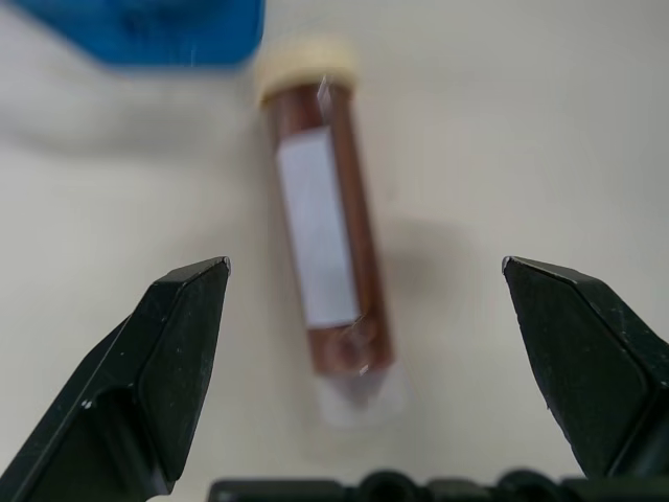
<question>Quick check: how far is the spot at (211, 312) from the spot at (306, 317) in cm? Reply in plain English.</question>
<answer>The actual distance between the spot at (211, 312) and the spot at (306, 317) is close to 4.5 centimeters.</answer>
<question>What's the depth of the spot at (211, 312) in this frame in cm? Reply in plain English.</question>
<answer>Relative to the camera, the spot at (211, 312) sits at a depth of 9.0 centimeters.</answer>
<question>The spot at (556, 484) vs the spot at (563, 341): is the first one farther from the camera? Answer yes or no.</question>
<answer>no</answer>
